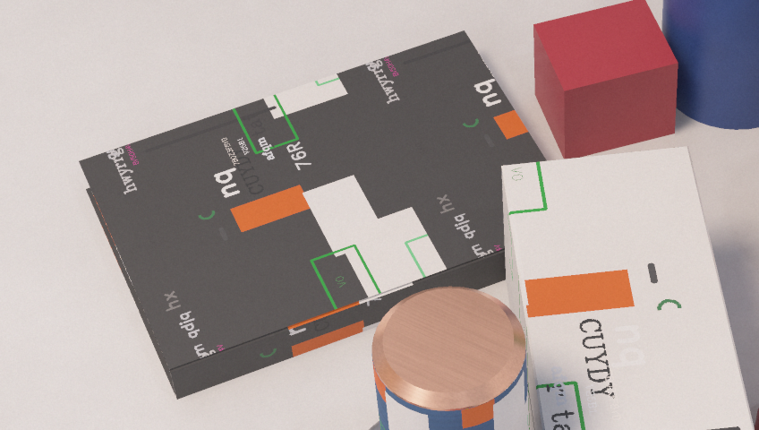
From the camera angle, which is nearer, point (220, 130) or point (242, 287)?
point (242, 287)

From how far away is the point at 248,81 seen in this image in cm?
103.7

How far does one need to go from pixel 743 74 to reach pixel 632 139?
5.8cm

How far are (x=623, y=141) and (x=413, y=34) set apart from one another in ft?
0.397

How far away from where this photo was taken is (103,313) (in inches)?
37.50

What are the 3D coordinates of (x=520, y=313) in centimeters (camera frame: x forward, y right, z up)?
(86.9, 5.5, -3.9)

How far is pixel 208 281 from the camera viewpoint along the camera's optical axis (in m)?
0.935

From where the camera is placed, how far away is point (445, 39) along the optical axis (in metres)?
1.019

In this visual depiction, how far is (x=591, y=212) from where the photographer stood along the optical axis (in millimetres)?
873

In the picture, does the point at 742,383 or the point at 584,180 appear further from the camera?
the point at 584,180

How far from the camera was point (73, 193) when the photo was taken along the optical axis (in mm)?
999

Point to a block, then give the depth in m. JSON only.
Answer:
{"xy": [605, 79], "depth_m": 0.960}

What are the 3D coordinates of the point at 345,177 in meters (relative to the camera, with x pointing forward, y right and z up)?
(0.968, -0.015, 0.016)

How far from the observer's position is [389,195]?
37.76 inches

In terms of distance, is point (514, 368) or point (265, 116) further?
point (265, 116)

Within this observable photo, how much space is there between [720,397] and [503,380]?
102 millimetres

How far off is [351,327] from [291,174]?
0.080 meters

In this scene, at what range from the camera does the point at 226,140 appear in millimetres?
987
